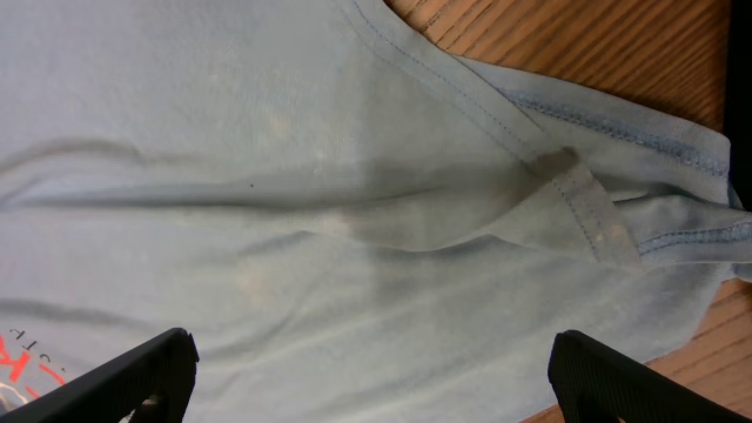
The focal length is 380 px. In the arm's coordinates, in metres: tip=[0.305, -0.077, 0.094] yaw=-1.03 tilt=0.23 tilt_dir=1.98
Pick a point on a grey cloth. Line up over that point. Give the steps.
Grey cloth: at (358, 201)
Where the gripper would land: (420, 204)
Offset right in the picture: about -0.032 m
Offset up in the picture: about -0.002 m
Picture right, in the arm's axes = (cos(yaw), sin(yaw)) = (cos(-1.03), sin(-1.03)) = (0.515, -0.857)
Picture up, in the arm's axes = (-sin(yaw), cos(yaw)) = (0.857, 0.515)
Move = offset right * picture right + offset up * picture up = -0.032 * (0.515, -0.857) + (-0.002) * (0.857, 0.515) = (-0.018, 0.026) m
Target = tip + move = (0.305, -0.077) + (-0.018, 0.026) = (0.287, -0.051) m
Distance to move = sqrt((-0.018)^2 + 0.026^2) = 0.032 m
Lined up before the move (within 0.02 m)? 0.032 >= 0.02, so no
